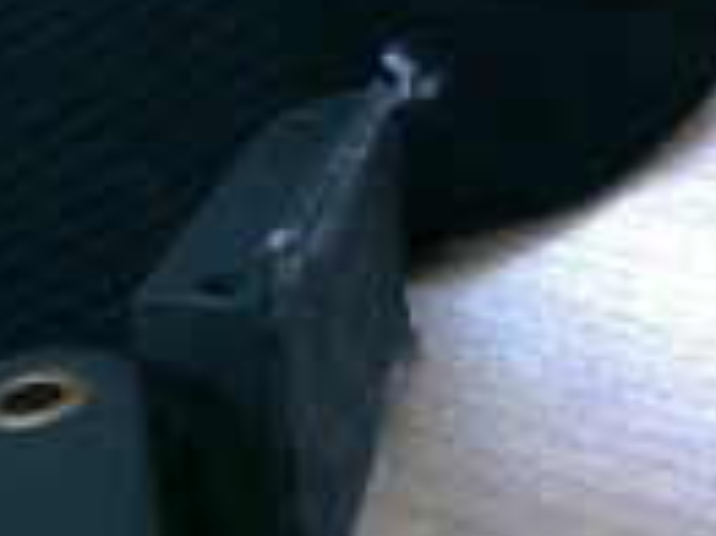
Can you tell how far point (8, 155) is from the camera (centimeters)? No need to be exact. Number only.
12
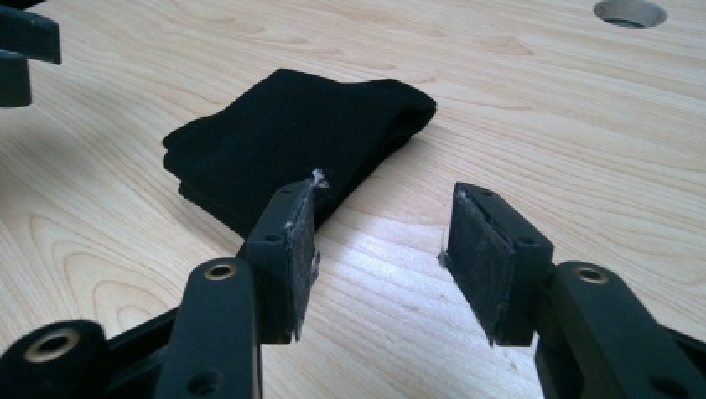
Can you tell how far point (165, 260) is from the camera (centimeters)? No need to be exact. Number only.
18
